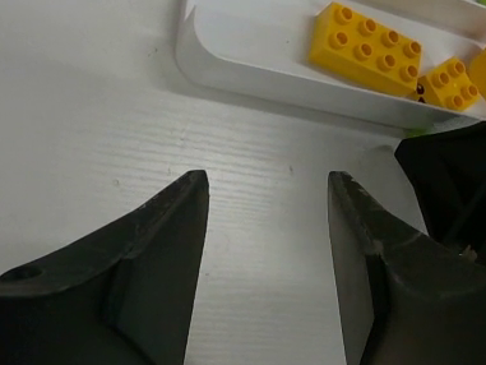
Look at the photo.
would moving the yellow brick at (351, 46) left put more distance between it and the gripper?
a: Yes
b: No
-> b
Does pushing the gripper 30cm ahead make its fingertips overshoot the yellow brick at (351, 46)?
a: Yes
b: No
-> a
